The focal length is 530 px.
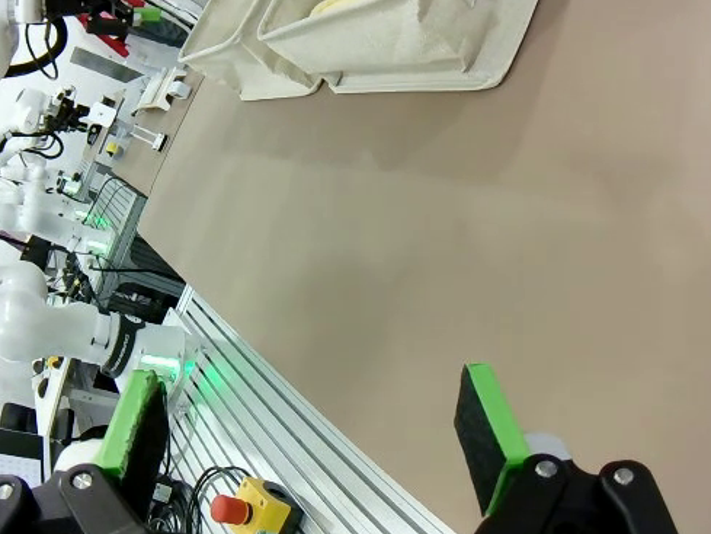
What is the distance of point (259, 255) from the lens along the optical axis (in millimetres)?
628

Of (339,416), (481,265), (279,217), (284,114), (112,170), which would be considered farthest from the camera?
(112,170)

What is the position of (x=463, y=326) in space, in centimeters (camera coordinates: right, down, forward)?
(7.8, 4.3, 36.7)

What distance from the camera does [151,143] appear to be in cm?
190.3

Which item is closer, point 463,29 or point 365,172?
point 463,29

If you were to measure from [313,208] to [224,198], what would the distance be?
10.87 inches

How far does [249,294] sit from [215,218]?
22.7 centimetres

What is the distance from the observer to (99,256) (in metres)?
2.013

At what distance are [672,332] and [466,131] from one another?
248mm

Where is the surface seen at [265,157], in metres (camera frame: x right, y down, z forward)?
(-0.129, -0.157, 0.732)

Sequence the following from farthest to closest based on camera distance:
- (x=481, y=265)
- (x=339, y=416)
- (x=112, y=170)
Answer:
(x=112, y=170) → (x=339, y=416) → (x=481, y=265)

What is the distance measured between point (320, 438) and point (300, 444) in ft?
0.138

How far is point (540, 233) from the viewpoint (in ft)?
1.126

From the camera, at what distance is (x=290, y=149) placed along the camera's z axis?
2.193 feet

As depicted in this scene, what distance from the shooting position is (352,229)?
504 millimetres

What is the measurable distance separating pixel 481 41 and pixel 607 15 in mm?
110

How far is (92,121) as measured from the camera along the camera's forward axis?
68.74 inches

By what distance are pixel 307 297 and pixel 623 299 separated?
0.317 meters

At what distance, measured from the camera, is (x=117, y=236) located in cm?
198.9

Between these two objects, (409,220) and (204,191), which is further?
(204,191)

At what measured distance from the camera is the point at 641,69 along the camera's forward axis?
0.310 m

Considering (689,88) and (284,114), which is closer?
(689,88)

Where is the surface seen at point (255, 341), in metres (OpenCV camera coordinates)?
(-0.111, 0.083, 0.570)
